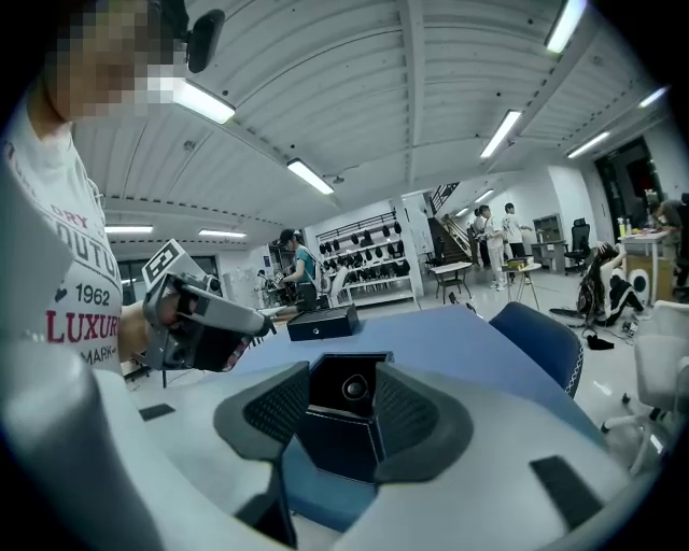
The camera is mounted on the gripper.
Seen from the camera, the spot at (247,155) lies at a depth of 1.66 metres.
The z-distance from the camera to the spot at (472,301) is 2.48 metres.
Out of the spot at (402,255) and the spot at (240,184), the one further from the camera is the spot at (402,255).
